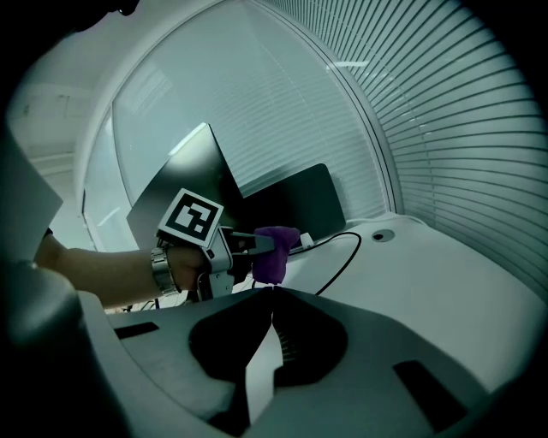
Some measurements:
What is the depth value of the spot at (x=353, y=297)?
around 8 inches
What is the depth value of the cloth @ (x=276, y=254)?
around 10 inches
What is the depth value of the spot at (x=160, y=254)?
around 5 inches
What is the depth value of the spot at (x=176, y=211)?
around 5 inches
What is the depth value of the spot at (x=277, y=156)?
around 17 inches
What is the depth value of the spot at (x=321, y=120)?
around 15 inches
